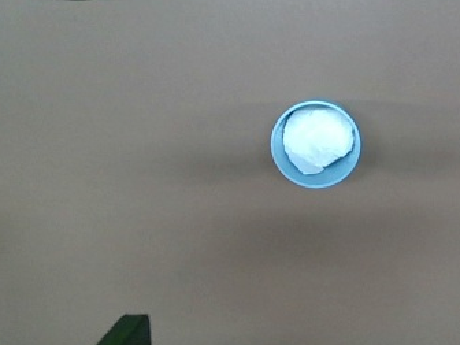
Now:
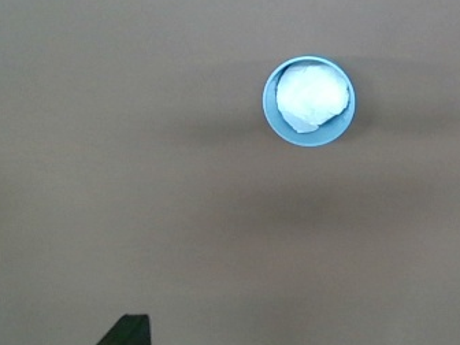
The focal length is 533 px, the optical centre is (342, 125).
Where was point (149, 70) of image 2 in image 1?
[160, 110]
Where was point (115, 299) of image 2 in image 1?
hidden
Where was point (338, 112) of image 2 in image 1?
[343, 155]
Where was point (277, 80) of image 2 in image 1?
[284, 122]
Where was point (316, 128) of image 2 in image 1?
[322, 169]
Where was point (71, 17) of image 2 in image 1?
[86, 58]
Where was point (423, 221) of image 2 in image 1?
[424, 261]
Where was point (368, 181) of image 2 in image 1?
[371, 221]
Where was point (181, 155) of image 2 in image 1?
[187, 193]
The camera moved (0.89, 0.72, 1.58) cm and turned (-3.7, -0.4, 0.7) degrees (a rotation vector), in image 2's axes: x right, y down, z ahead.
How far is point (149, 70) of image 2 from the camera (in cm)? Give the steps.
Match in image 1: (160, 110)
Lens distortion: small
Without the rotation = (160, 110) rotated by (3.7, 0.4, -0.7) degrees = (163, 78)
Shift in x = 163 - 149 = 14 px
Pixels from centre = 163 - 342 = -179 px
Depth = (focal length * move right - pixels from centre * move ahead) / shift = (533 * 0.89 - (-179) * 1.58) / 14 = (474.37 - (-282.82)) / 14 = 757.19 / 14 = 54.1 cm
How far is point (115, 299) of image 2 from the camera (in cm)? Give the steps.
Match in image 1: hidden, so can't triangulate
Depth by eye ~ 61.6 cm
